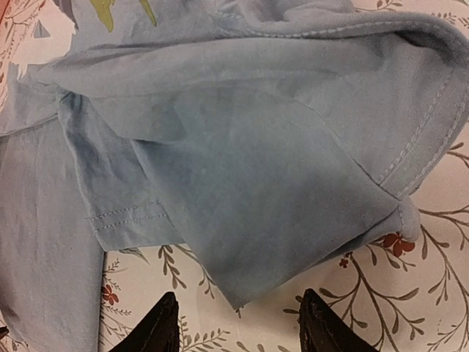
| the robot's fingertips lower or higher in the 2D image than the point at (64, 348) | higher |
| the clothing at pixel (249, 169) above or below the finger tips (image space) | above |
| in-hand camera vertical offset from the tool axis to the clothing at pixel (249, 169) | up by 2 inches |
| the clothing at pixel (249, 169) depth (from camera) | 4 inches |
